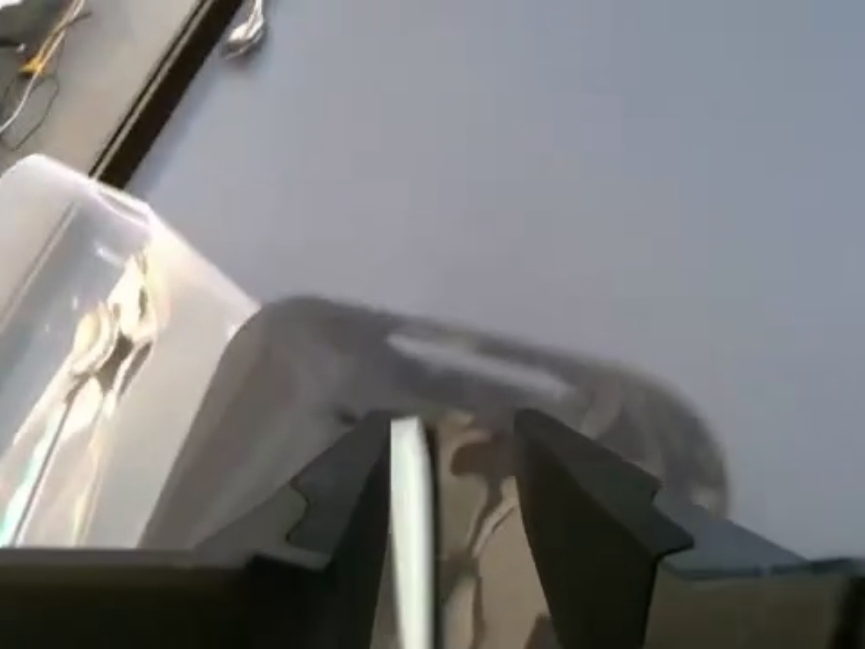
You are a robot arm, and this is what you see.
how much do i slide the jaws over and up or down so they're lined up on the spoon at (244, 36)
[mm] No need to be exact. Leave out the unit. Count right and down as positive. -111, -106
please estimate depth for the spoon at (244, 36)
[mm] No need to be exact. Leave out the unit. 379
